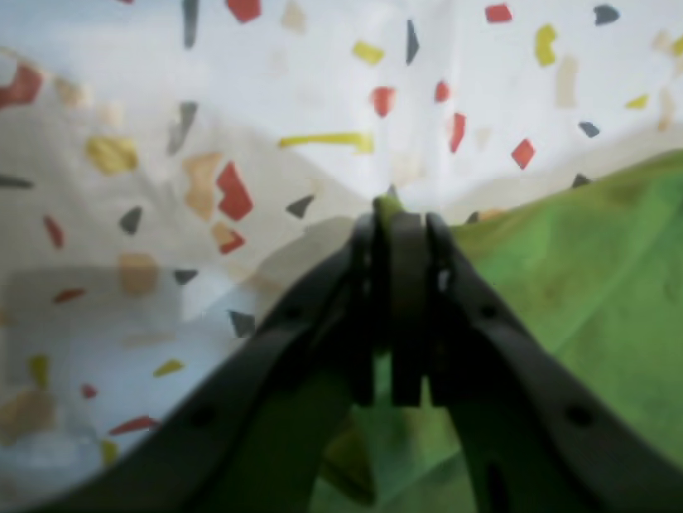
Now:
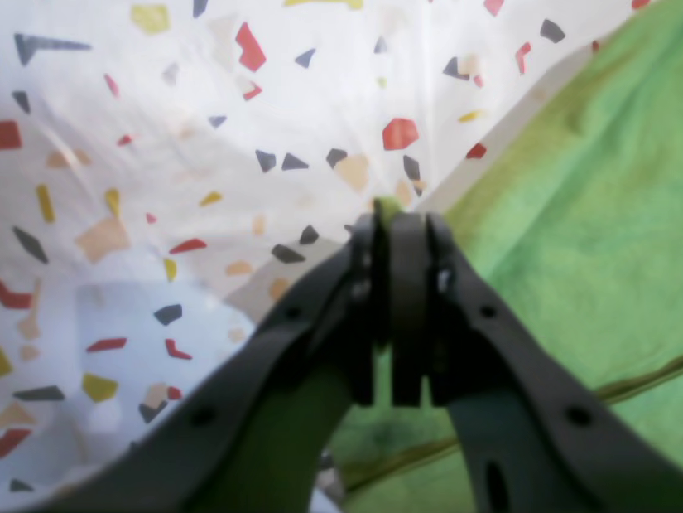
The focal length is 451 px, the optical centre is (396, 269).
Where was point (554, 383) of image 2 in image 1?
on the gripper
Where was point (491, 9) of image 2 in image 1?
[519, 161]
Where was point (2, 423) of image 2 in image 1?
out of view
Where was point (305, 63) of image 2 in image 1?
[300, 213]
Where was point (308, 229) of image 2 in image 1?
hidden
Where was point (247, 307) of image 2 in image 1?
hidden
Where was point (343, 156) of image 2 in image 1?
hidden
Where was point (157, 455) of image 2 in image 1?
on the gripper
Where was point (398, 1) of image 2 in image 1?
[416, 147]
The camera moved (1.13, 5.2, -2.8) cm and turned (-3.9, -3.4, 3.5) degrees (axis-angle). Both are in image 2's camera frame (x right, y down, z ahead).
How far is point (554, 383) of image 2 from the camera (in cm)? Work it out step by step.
In image 1: it moves with the camera, so can't triangulate
Estimated depth ≈ 6.8 cm
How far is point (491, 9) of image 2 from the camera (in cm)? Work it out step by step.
In image 1: (519, 161)
Lens distortion: small
With the camera's turn undone = (519, 161) rotated by (3.9, 3.4, -3.5) degrees = (543, 117)
Parallax in y = 117 - 9 = 108 px
Pixels from centre = 117 - 269 = -152 px
Depth = (focal length · move down - pixels from centre · move ahead) / parallax = (451 · 5.2 - (-152) · (-2.8)) / 108 = (2345.2 - 425.6) / 108 = 1919.6 / 108 = 17.8 cm
